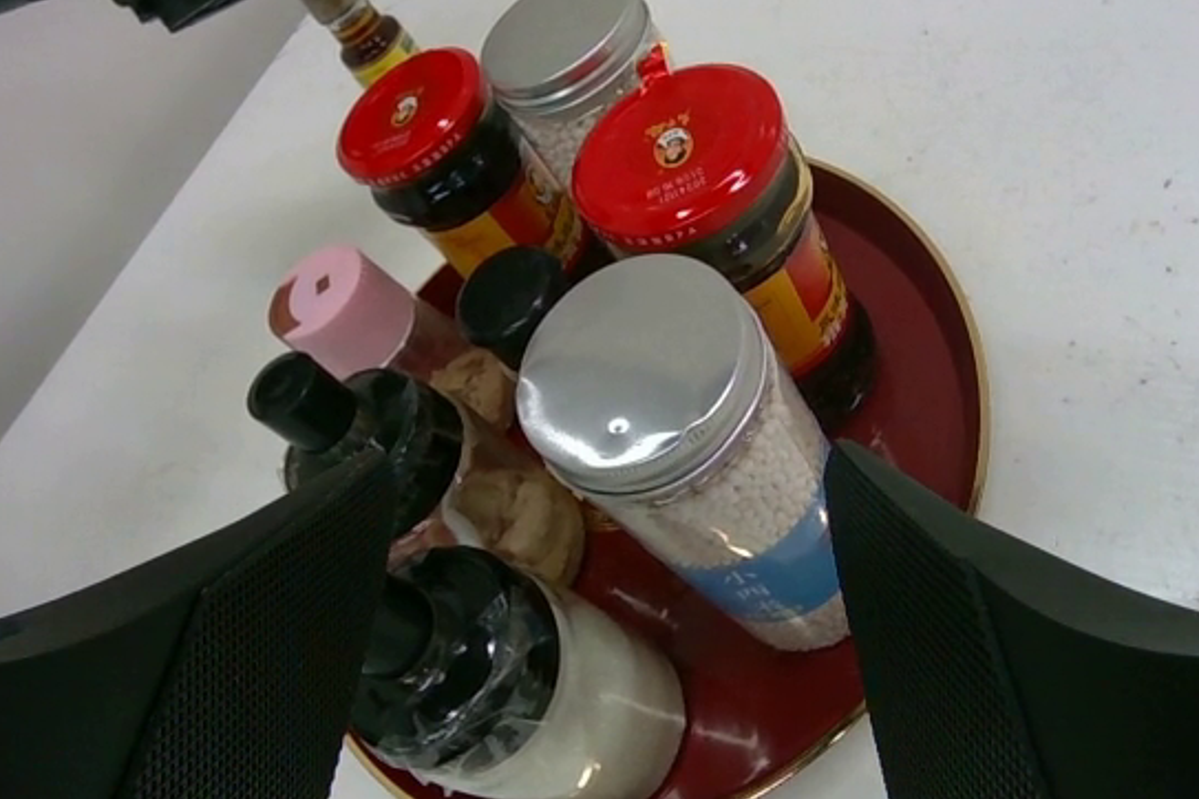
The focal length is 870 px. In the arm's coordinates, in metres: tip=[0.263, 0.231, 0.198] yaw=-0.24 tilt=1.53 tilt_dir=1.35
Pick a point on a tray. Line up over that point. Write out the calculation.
Tray: pixel (769, 709)
Going straight down, the gripper lands at: (867, 718)
Offset right in the image ≈ -0.031 m
Offset up in the image ≈ 0.006 m
Image right, in the arm's axes = (cos(yaw), sin(yaw)) = (cos(-0.24), sin(-0.24)) = (0.971, -0.238)
Image up, in the arm's axes = (-sin(yaw), cos(yaw)) = (0.238, 0.971)
Move = offset right * image right + offset up * image up = -0.031 * (0.971, -0.238) + 0.006 * (0.238, 0.971) = (-0.029, 0.013) m
New position = tip + move = (0.263, 0.231) + (-0.029, 0.013) = (0.234, 0.244) m
Distance to move = sqrt((-0.029)^2 + 0.013^2) = 0.032 m
Already lined up (within 0.02 m)? 0.032 >= 0.02, so no
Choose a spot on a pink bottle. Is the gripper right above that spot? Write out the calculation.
Pink bottle: pixel (341, 312)
Going straight down, the gripper lands at: (867, 718)
Offset right in the image ≈ -0.147 m
Offset up in the image ≈ 0.137 m
Image right, in the arm's axes = (cos(yaw), sin(yaw)) = (cos(-0.24), sin(-0.24)) = (0.971, -0.238)
Image up, in the arm's axes = (-sin(yaw), cos(yaw)) = (0.238, 0.971)
Move = offset right * image right + offset up * image up = -0.147 * (0.971, -0.238) + 0.137 * (0.238, 0.971) = (-0.110, 0.168) m
New position = tip + move = (0.263, 0.231) + (-0.110, 0.168) = (0.153, 0.399) m
Distance to move = sqrt((-0.110)^2 + 0.168^2) = 0.201 m
Lined up (within 0.02 m)? 0.201 >= 0.02, so no
